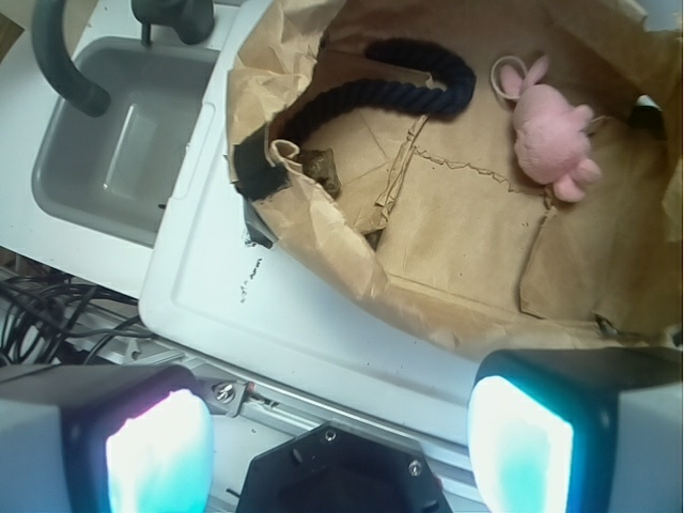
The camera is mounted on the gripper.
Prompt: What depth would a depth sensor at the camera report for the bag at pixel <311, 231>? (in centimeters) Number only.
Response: 13.9

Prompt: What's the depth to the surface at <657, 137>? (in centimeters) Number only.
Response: 21.7

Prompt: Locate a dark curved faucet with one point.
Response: <58, 65>

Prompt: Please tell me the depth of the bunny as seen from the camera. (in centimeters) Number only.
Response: 21.0

